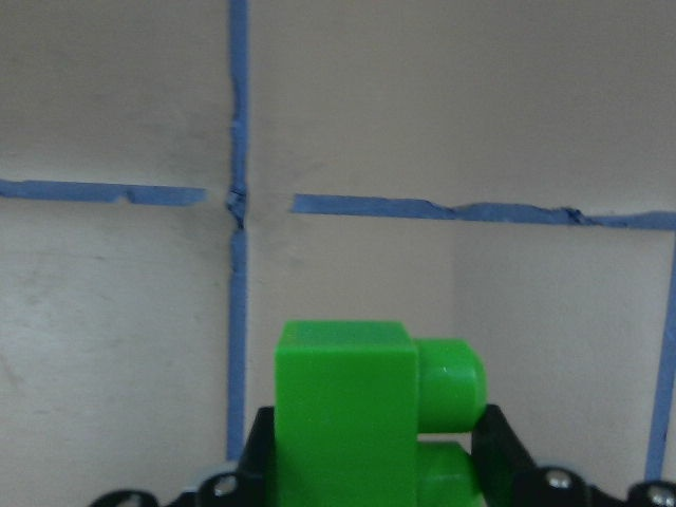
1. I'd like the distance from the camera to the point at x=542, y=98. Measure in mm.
That's 256 mm.
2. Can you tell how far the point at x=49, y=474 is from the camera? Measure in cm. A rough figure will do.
It's about 28 cm away.
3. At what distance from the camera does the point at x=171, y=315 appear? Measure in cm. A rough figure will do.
It's 27 cm away.
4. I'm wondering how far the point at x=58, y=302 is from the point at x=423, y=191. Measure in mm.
That's roughly 208 mm.
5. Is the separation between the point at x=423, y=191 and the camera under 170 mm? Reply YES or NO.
NO
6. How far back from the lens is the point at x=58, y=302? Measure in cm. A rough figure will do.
The depth is 27 cm.
